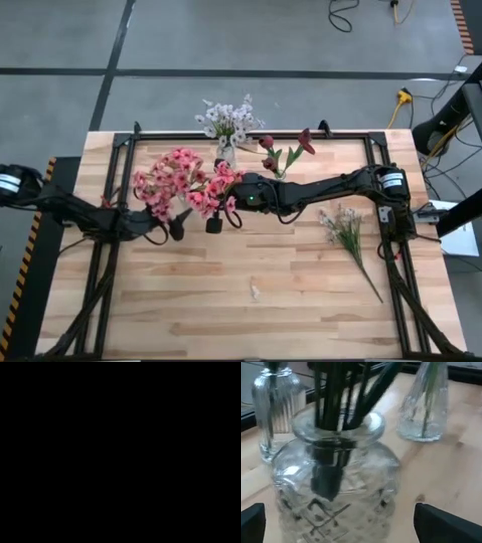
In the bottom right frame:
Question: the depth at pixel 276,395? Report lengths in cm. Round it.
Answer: about 25 cm

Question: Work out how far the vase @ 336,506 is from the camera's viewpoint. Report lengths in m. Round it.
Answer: about 0.09 m

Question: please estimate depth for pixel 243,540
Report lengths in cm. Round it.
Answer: about 7 cm

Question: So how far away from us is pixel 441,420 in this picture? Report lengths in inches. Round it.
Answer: about 14 in

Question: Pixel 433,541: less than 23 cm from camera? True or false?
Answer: true

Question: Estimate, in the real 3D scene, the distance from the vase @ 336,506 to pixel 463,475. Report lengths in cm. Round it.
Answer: about 24 cm

